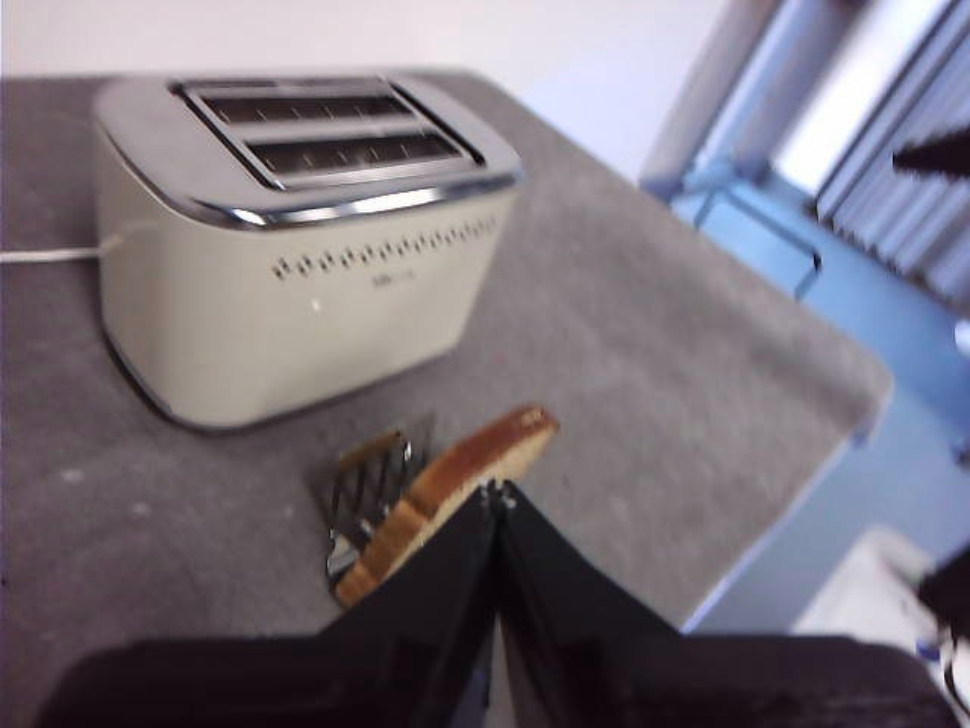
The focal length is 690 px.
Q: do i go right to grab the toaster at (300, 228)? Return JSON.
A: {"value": false}
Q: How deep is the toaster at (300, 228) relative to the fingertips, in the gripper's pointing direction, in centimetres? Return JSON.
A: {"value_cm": 24.1}
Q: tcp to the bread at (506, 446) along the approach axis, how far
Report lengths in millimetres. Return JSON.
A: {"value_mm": 176}
